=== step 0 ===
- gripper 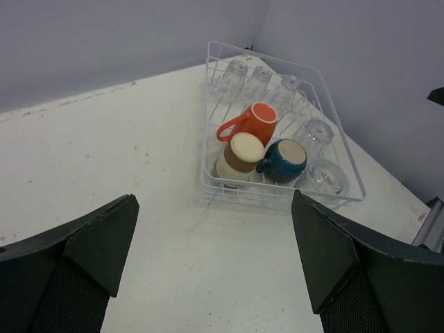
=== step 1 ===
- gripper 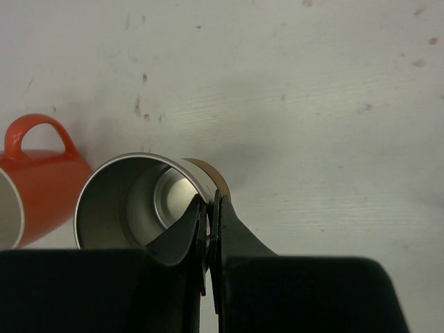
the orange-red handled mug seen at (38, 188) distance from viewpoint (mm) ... 204
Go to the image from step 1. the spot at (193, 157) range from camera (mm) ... 269
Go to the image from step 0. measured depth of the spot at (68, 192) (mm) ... 450
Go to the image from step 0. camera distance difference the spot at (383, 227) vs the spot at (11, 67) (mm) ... 119
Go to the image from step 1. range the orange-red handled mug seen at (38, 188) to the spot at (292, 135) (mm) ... 215
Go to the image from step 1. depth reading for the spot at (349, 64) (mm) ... 234
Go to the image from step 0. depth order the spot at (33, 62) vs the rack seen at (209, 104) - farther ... rack seen at (209, 104)
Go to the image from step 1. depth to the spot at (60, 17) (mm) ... 268
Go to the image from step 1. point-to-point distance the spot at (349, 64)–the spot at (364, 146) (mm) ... 73
